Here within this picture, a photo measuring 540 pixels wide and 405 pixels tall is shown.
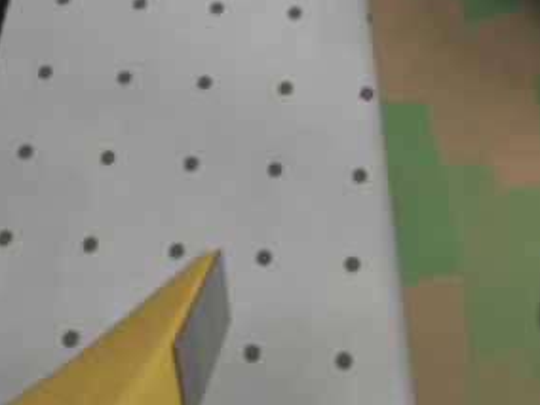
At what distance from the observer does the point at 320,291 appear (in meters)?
0.138

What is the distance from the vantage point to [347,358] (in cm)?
13.5

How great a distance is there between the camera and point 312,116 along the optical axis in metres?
0.142

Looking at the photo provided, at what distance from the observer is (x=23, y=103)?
159mm

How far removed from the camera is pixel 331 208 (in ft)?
0.456

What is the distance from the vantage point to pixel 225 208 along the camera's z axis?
145 millimetres

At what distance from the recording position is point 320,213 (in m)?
0.139
